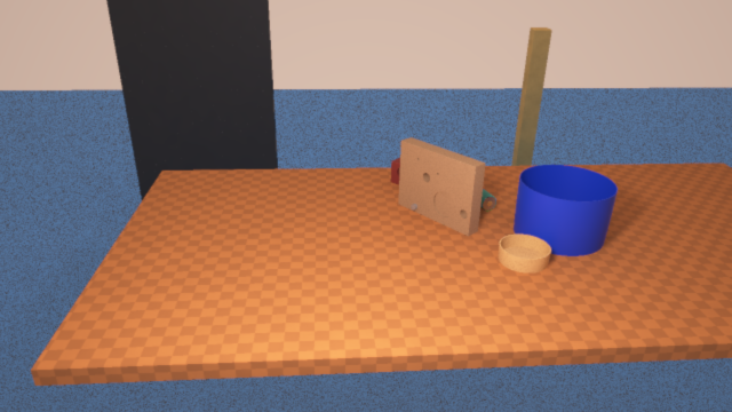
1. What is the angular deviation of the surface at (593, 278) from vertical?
~90 deg
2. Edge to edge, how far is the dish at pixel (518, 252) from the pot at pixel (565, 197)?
~0.3in
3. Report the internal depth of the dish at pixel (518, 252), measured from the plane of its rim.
~0.9in
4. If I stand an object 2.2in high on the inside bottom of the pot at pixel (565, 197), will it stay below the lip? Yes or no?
Yes
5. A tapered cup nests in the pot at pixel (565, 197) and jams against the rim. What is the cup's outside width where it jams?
~6.4in
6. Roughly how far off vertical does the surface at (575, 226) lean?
~1 deg
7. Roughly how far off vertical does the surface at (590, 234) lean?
~2 deg
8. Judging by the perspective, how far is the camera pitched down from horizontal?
~26 deg
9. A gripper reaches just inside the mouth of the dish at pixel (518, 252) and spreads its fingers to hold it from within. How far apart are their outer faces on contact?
~3.2in
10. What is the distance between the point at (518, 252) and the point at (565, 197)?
~7.8in
